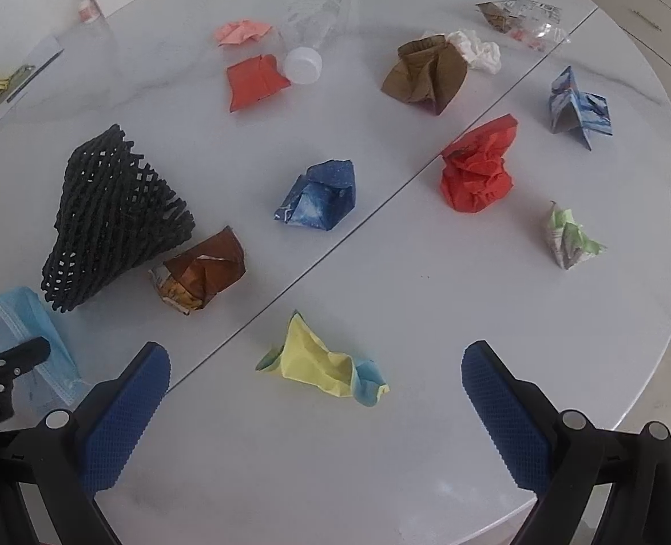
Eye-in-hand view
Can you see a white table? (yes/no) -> yes
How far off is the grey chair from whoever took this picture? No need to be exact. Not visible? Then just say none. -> none
